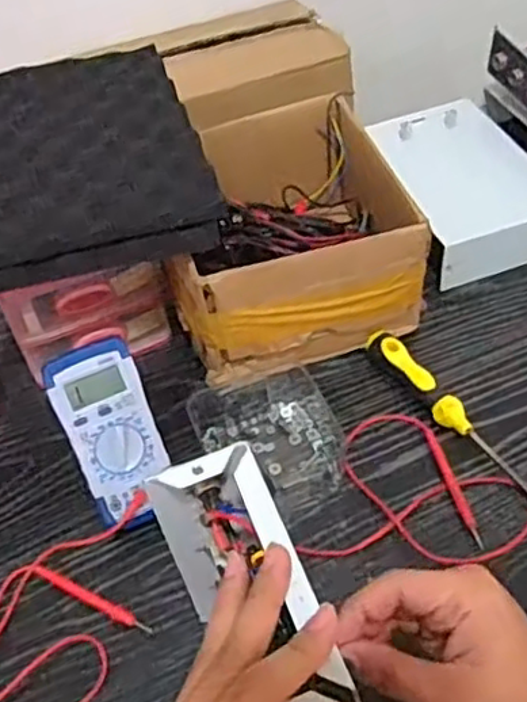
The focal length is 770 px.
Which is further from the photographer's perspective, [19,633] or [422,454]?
[422,454]

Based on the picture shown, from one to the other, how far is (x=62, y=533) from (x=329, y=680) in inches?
12.93

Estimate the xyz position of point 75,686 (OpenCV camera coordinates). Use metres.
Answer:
(-0.127, 0.224, 0.532)

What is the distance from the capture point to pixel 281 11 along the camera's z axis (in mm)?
1113

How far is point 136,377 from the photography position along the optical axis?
597 mm

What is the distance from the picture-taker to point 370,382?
0.676 m

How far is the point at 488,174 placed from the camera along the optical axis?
767 mm

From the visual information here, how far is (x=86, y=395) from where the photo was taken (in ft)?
1.928

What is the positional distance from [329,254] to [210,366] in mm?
145

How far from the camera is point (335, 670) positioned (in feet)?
1.122

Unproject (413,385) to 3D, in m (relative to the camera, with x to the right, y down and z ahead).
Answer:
(0.126, 0.028, 0.657)

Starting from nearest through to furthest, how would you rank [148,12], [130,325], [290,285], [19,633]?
[19,633] < [290,285] < [130,325] < [148,12]

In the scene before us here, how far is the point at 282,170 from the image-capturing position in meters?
0.770

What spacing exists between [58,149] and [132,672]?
398mm

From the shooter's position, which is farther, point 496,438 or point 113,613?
point 496,438

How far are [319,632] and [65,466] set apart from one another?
356 mm

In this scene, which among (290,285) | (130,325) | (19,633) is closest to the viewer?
(19,633)

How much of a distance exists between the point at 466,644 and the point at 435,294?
1.313 feet

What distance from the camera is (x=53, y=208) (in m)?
0.582

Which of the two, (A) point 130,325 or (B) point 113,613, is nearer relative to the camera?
(B) point 113,613

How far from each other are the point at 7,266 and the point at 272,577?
0.322 metres

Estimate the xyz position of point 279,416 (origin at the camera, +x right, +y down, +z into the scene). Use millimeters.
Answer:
(13, 54, 658)

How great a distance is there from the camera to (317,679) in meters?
0.339
